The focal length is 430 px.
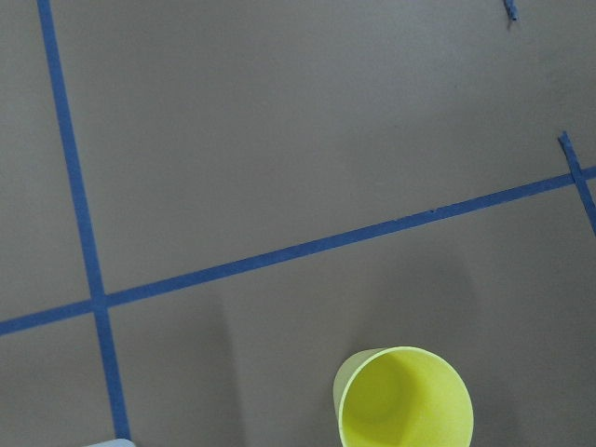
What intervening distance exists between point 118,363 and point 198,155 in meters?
0.165

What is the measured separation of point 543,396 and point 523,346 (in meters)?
0.039

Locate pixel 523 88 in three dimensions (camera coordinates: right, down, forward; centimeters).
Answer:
(19.8, -12.1, 38.0)

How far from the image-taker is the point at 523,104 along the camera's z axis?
376 millimetres

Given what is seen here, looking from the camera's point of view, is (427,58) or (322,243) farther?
(427,58)

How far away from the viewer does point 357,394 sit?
0.319 meters

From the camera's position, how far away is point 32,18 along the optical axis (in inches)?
13.86

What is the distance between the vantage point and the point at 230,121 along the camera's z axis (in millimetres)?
351

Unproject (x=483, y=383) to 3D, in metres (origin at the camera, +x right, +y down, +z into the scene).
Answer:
(0.141, 0.120, 0.330)

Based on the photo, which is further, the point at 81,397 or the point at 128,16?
the point at 128,16

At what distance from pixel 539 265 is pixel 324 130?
206 mm

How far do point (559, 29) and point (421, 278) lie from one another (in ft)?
0.882

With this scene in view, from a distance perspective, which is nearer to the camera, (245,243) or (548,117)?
(245,243)

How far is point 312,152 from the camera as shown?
352 millimetres

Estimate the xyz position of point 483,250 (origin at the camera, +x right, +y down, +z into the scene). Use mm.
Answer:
(149, 20, 349)

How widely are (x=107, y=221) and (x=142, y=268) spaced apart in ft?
0.150

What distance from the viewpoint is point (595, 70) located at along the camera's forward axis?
38.9cm

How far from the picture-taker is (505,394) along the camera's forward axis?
0.330 m

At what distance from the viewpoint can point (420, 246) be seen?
1.133 ft

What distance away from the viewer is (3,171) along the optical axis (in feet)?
1.076

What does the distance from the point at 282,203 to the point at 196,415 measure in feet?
0.551
